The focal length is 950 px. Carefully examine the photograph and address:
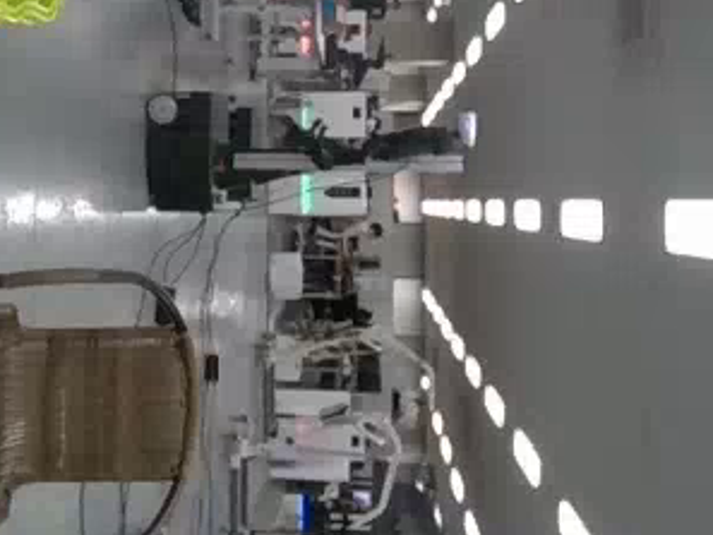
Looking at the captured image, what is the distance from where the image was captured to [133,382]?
1942 millimetres

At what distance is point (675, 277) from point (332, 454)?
408.9cm

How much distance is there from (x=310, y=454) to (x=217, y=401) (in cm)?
190.0

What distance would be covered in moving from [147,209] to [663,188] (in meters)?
2.702

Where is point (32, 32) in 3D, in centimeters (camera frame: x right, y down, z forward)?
(-105.2, -76.6, 292.9)

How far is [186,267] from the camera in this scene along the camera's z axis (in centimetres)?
544.0

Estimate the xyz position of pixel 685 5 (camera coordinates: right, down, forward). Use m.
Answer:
(1.620, -1.308, 4.822)

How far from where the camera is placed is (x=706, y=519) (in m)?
4.759

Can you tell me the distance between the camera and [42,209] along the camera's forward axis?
10.100 feet

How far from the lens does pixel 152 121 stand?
4471 millimetres

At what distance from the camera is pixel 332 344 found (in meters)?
8.861

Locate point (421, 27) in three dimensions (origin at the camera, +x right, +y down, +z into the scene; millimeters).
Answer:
(617, -2317, 9087)

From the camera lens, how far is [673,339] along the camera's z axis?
5097 millimetres

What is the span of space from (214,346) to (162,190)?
7.064 ft

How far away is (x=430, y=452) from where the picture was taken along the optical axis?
952.3 cm

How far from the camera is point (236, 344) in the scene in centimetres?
739.8
